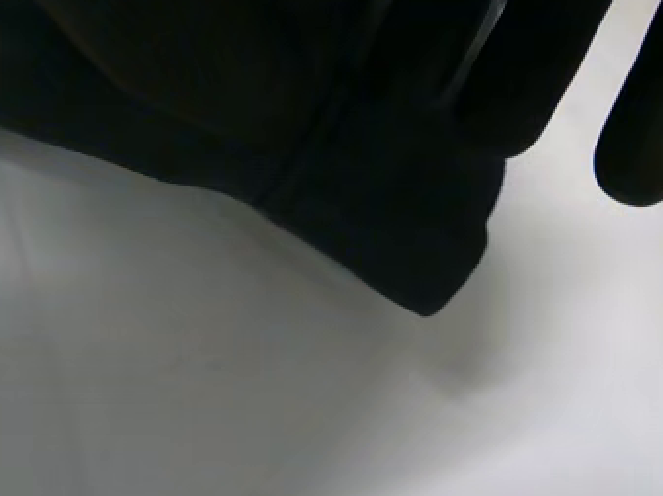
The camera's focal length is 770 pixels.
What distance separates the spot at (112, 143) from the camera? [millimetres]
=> ~124 mm
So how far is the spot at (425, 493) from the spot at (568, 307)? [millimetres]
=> ~74 mm
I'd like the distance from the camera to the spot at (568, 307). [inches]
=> ~7.3 in
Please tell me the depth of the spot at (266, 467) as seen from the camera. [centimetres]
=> ~11.5 cm
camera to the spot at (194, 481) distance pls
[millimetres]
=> ~108 mm
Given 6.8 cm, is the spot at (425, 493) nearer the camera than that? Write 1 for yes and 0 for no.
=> 0
